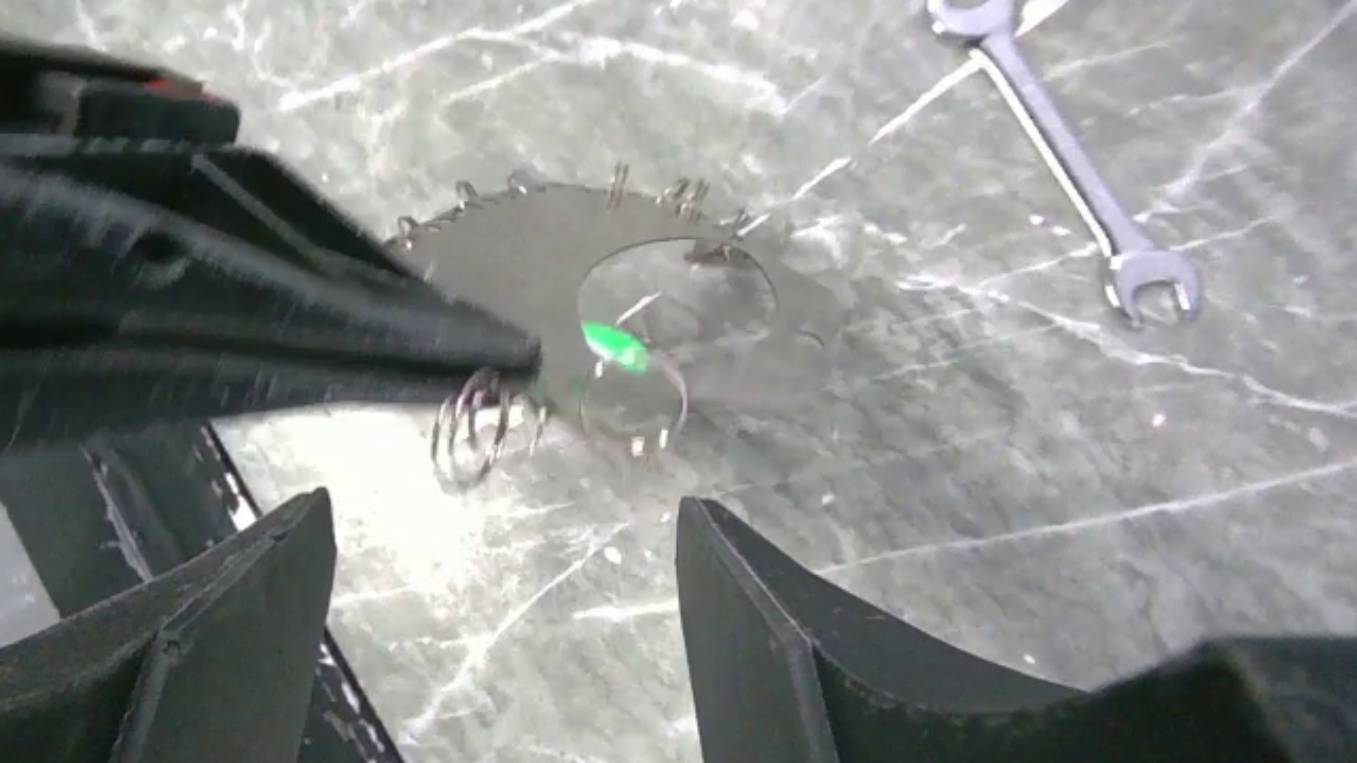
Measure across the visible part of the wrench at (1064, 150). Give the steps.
Physical size ≈ 14.0 cm
Endpoints: (969, 7), (1153, 284)
Size in pixels = √((1153 - 969)² + (284 - 7)²) = 333 px
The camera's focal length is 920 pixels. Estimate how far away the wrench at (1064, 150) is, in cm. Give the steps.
Distance from the camera = focal length · physical size / size in pixels = 920 · 14.0 / 333 = 38.7 cm
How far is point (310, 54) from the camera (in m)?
0.470
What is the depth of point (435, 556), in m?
0.426
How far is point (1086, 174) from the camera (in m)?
0.377
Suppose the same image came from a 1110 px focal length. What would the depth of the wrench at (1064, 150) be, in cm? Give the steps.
Distance from the camera = focal length · physical size / size in pixels = 1110 · 14.0 / 333 = 46.7 cm
